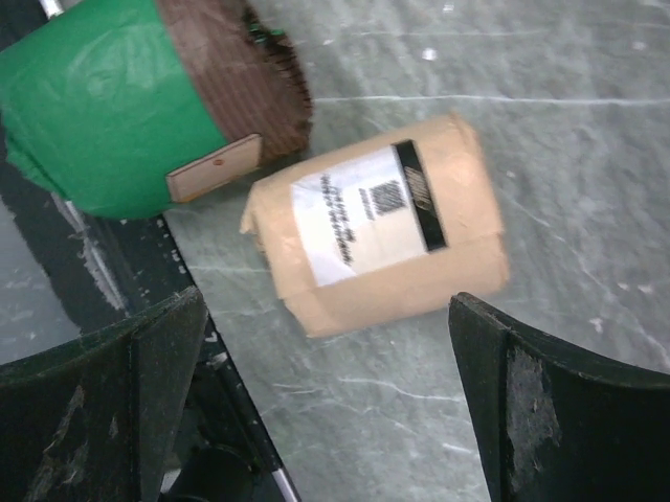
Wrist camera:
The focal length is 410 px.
From the wrist camera's view, which side of the green roll located at 116,105 faces toward the gripper: right or left?
Right.
Leave the rightmost of the two items and take the other. Which one gets taken, the green roll located at 116,105 or the labelled tan roll located at 377,224?
The green roll.
